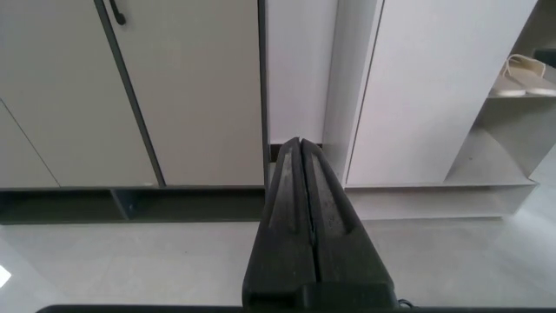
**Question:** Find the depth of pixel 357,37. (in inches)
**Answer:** ~18.7 in.

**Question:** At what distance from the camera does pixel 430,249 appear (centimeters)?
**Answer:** ~65.2 cm.

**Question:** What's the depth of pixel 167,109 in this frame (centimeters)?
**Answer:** ~49.2 cm.

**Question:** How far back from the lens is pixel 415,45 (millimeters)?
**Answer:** ~431 mm.

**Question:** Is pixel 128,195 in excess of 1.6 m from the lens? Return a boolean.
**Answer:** False

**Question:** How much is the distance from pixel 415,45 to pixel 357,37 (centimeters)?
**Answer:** ~9.4 cm.

